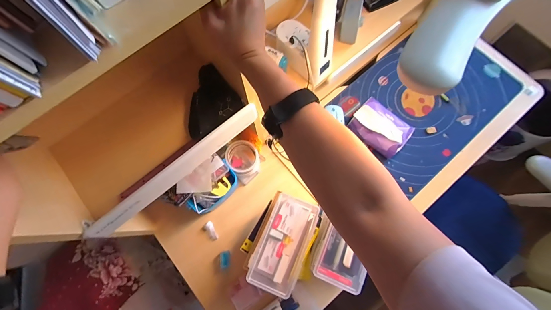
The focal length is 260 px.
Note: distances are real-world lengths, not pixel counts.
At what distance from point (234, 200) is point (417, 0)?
786 mm

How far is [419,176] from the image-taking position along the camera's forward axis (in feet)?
2.438

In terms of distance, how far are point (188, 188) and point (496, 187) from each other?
44.79 inches

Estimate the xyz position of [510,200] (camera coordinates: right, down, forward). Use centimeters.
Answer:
(90.7, 17.4, 99.2)

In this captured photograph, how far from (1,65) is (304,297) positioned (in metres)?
0.703

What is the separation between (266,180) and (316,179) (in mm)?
468

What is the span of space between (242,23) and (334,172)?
197 millimetres

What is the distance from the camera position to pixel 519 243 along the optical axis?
118.3 cm

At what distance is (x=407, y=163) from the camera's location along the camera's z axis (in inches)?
29.98

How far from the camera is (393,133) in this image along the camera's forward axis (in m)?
0.702

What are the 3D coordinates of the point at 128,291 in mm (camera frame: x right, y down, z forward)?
(-497, 461, 869)

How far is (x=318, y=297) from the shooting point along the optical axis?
2.098ft

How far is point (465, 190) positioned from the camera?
3.682 ft

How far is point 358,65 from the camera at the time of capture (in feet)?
2.596

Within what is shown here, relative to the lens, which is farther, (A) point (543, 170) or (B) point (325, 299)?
(A) point (543, 170)

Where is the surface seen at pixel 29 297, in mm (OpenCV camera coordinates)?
(-783, 452, 817)

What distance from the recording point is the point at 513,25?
1006 mm

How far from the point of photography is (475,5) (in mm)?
289

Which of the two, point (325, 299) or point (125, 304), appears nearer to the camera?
point (325, 299)

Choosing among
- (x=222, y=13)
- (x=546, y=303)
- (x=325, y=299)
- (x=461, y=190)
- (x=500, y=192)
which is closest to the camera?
(x=222, y=13)

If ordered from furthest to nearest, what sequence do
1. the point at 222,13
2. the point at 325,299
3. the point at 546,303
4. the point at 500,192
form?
the point at 500,192 → the point at 546,303 → the point at 325,299 → the point at 222,13

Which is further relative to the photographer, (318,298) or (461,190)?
(461,190)

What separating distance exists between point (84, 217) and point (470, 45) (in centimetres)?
65.5
